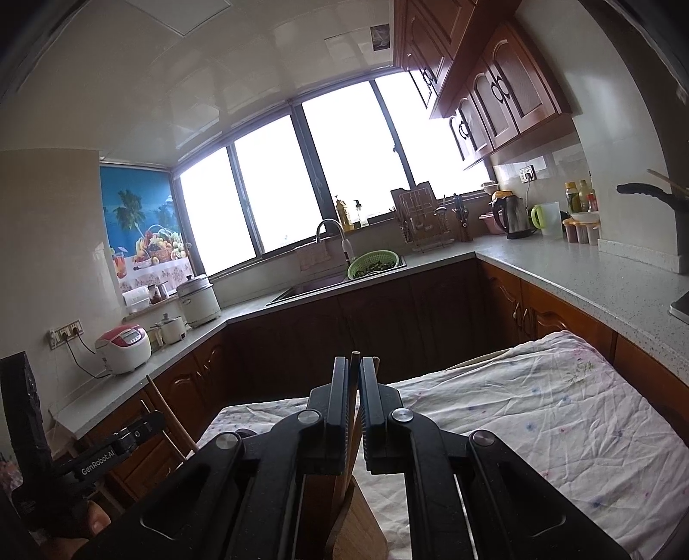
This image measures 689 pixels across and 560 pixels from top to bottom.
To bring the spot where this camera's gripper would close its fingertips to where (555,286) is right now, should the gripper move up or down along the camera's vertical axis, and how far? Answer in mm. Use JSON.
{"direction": "up", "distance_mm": 59}

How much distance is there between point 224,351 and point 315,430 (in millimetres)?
1517

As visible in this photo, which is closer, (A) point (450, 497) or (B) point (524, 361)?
(A) point (450, 497)

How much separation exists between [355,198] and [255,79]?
1.20 metres

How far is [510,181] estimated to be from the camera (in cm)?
146.5

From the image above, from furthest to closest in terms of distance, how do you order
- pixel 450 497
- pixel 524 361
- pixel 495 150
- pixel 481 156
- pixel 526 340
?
pixel 481 156 > pixel 495 150 > pixel 526 340 > pixel 524 361 > pixel 450 497

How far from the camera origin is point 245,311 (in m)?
1.54

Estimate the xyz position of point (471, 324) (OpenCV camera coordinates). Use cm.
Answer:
(61.7, 14.4, 124.6)

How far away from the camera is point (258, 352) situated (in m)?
1.49

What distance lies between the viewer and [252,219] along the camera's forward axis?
2.08m

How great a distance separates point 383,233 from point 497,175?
102.3 cm

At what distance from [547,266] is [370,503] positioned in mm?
772

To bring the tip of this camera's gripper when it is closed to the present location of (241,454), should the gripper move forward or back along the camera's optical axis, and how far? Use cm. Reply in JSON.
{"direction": "back", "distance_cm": 6.8}

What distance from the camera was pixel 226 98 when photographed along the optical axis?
135.5cm

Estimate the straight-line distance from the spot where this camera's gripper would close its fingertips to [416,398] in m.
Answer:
0.33

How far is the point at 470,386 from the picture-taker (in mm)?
390

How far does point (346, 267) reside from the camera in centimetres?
181.2

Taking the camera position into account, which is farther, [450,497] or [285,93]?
[285,93]

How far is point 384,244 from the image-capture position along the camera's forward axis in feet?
5.73

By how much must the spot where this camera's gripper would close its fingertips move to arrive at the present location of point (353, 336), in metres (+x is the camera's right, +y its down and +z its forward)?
(0.017, 0.176, 1.246)

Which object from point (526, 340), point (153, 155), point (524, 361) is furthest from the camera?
point (153, 155)

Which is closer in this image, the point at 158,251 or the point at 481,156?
the point at 481,156

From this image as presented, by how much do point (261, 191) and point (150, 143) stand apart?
110.3 centimetres

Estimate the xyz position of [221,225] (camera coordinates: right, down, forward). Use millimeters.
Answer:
(-1152, -627, 2131)

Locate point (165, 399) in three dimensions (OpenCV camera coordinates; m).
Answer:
(-0.812, 0.458, 0.893)

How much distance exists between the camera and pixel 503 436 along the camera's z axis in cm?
26.7

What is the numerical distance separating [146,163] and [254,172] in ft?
3.56
